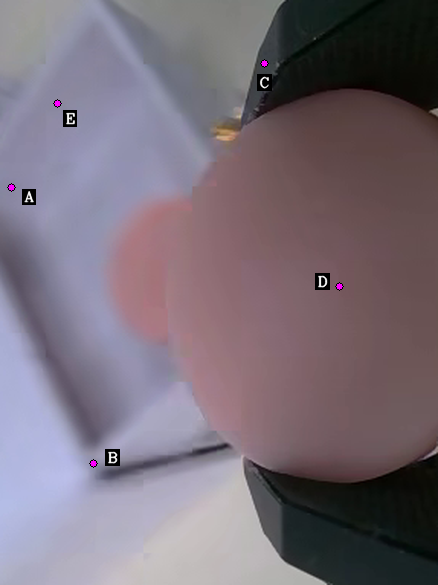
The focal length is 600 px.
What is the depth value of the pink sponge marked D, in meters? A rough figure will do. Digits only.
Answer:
0.08
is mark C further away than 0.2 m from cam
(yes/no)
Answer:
no
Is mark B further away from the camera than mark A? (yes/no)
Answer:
no
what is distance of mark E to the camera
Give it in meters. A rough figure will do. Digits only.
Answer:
0.25
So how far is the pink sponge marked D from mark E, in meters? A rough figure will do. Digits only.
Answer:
0.21
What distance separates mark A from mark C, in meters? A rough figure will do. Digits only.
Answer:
0.21
